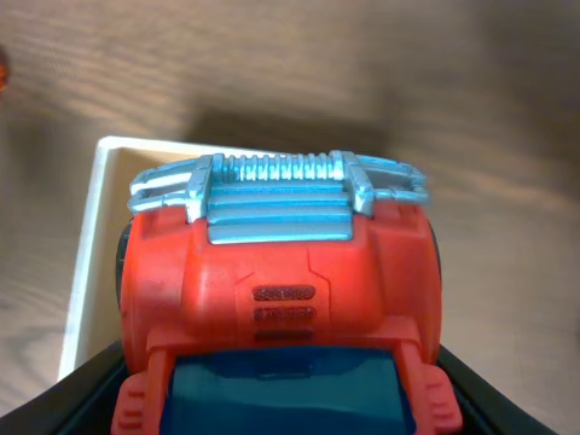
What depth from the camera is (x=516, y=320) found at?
12.28 inches

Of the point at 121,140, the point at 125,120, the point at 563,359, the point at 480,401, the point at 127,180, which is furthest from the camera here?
the point at 125,120

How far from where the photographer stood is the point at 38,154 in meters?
0.36

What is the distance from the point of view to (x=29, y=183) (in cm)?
35.9

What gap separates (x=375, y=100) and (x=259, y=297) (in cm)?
29.6

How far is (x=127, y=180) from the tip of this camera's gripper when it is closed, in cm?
21.6

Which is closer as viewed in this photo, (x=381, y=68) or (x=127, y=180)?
(x=127, y=180)

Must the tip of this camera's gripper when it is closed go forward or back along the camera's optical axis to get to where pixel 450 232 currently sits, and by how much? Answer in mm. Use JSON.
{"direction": "forward", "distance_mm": 225}

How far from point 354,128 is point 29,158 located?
302 mm

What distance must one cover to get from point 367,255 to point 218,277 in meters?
0.03

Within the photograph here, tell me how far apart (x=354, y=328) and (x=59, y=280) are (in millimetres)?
361

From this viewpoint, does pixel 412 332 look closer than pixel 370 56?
Yes

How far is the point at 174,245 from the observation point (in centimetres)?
7.1

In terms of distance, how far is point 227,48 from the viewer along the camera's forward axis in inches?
13.59

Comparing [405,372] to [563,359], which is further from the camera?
[563,359]

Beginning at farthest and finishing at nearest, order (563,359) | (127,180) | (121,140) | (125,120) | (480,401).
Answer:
(125,120) → (563,359) → (127,180) → (121,140) → (480,401)

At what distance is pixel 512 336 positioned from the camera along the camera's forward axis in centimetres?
31.2

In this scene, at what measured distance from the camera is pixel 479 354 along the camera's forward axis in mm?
313

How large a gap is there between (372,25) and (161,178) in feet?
1.02

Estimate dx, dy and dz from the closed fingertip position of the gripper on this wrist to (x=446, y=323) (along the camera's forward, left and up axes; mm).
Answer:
(222, -128, -50)

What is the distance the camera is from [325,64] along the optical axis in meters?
0.34

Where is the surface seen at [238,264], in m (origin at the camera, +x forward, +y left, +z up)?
(0.068, 0.009, -0.008)

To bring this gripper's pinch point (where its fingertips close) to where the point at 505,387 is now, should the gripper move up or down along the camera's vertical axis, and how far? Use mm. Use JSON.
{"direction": "down", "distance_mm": 99}

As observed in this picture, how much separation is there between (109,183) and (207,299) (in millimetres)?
216

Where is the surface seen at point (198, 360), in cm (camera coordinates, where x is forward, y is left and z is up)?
(6.7, 1.6, -2.5)

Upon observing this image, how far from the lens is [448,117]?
324 millimetres

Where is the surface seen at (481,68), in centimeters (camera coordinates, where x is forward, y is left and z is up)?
(32.3, -15.7, 12.2)
